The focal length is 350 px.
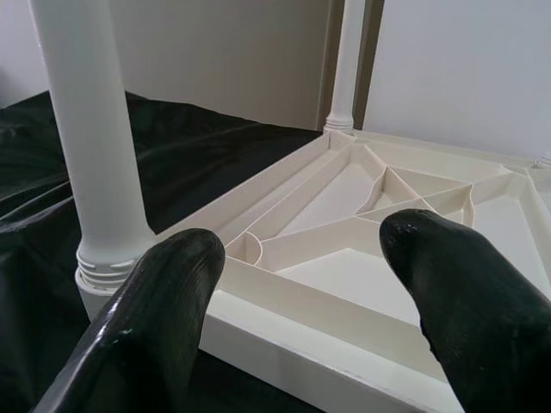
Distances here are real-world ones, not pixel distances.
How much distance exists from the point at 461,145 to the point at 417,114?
0.09 metres

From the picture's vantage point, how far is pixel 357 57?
1.882 feet

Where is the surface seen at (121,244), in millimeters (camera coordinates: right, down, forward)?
(-95, 27, 214)

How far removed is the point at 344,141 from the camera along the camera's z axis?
0.59 m

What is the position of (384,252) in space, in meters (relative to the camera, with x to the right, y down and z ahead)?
(0.032, 0.015, 0.102)

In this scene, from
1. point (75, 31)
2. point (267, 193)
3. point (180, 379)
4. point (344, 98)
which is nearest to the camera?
point (180, 379)

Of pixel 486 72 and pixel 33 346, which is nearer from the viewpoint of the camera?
pixel 33 346

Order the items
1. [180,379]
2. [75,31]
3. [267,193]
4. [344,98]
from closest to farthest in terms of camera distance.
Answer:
[180,379]
[75,31]
[267,193]
[344,98]

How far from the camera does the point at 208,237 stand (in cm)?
9.3

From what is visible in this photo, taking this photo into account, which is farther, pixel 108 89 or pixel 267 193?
pixel 267 193

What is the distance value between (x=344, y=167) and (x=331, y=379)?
40.5cm

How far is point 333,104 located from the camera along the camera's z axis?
1.982 ft

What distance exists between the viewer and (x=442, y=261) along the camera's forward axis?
2.88 inches

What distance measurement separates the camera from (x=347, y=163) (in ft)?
1.82

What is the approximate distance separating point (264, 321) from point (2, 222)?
12.63 inches

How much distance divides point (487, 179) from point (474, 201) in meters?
0.04

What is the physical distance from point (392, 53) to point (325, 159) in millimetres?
218

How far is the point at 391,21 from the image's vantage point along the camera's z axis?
56.3cm

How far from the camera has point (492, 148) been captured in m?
0.53

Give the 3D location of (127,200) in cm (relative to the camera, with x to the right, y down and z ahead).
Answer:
(-9.1, -0.1, 21.3)

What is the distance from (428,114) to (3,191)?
2.028ft

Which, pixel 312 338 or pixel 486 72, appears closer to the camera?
pixel 312 338

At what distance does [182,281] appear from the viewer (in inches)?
2.76
